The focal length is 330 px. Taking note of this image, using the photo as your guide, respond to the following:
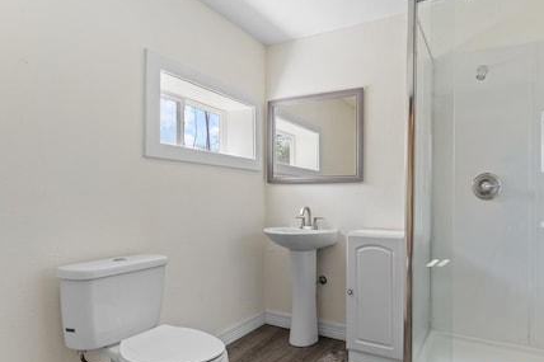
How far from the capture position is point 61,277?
59.5 inches

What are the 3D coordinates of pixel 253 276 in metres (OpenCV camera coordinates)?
(-0.13, 0.76, 2.65)

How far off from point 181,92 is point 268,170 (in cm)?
88

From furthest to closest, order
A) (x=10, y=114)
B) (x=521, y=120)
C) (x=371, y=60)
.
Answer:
(x=371, y=60), (x=521, y=120), (x=10, y=114)

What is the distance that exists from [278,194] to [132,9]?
1.51 m

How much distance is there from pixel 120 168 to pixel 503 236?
7.31 feet

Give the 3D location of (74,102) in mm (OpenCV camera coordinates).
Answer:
(-873, -349, 1705)

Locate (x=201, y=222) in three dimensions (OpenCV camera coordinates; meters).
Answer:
(-0.44, 0.28, 2.27)

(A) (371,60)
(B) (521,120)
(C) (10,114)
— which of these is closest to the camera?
(C) (10,114)

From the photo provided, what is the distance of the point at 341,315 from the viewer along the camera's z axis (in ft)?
7.83

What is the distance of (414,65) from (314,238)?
1.22m

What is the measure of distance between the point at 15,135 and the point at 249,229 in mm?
1521

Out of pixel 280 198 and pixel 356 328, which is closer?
pixel 356 328

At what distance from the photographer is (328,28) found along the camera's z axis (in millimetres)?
2557

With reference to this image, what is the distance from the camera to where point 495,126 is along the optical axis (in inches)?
74.0

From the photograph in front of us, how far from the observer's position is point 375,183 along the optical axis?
2.32 m

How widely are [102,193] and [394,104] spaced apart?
6.08 feet

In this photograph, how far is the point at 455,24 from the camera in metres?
1.75

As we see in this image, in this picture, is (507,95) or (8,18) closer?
(8,18)

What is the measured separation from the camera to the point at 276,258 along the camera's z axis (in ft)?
8.86

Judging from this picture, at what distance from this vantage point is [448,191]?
6.18 ft

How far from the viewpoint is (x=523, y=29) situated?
5.99 ft
